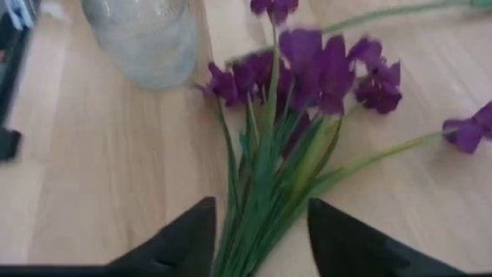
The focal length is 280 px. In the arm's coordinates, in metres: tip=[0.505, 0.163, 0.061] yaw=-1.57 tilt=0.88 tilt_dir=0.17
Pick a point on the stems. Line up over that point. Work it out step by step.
Stems: pixel (257, 198)
Spot straight below the gripper: (276, 240)
Error right in the image: about -0.008 m
Error up in the image: about 0.022 m
Image right, in the arm's axes = (cos(yaw), sin(yaw)) = (cos(-1.57), sin(-1.57)) = (0.001, -1.000)
Image up, in the arm's axes = (-sin(yaw), cos(yaw)) = (1.000, 0.001)
Move = error right * image right + error up * image up = -0.008 * (0.001, -1.000) + 0.022 * (1.000, 0.001) = (0.022, 0.008) m
Target = tip + move = (0.505, 0.163) + (0.022, 0.008) = (0.527, 0.171) m
Length of the move = sqrt(0.022^2 + 0.008^2) = 0.023 m
Lined up before the move (within 0.02 m)? 0.023 >= 0.02, so no
